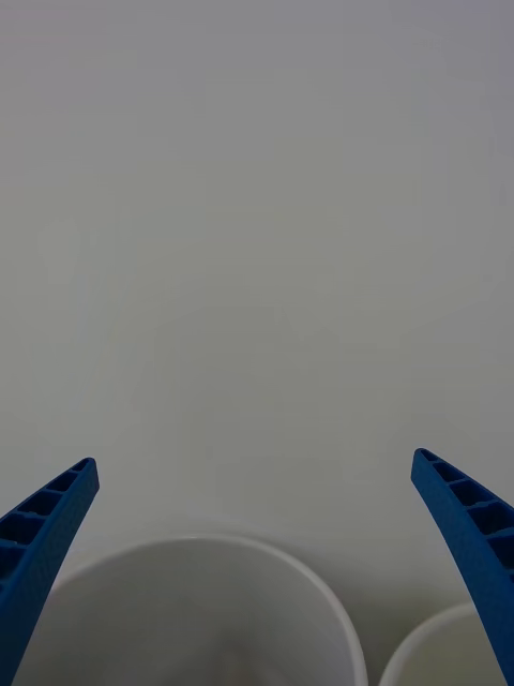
Say the depth of the gray bin located at column 203, row 550. Report lengths in cm.
About 31.0 cm.
How much extra depth does pixel column 457, row 50 have over the light green bin located at column 428, row 644, in cm?
That's about 6.2 cm.
What is the distance between the camera and pixel column 396, row 1, in cm?
29.5 cm from the camera.
Report the point-to-point distance between pixel column 24, row 243 and pixel column 470, row 38. Report lengths in cm.
My estimate is 38.0 cm.
Does pixel column 470, row 38 appear closer to the camera than pixel column 24, row 243 in this picture?
Yes.
Could you tell me how far apart the light green bin located at column 428, row 644 and the gray bin located at column 203, row 550 really are, in cm?
Roughly 15.8 cm.
the depth at pixel column 257, row 48, in cm?
Approximately 31.7 cm.
